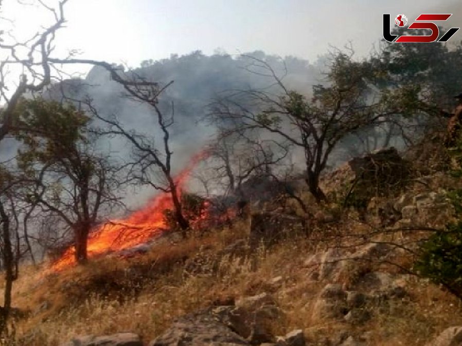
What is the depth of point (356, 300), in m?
5.902
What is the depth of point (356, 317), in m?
5.578
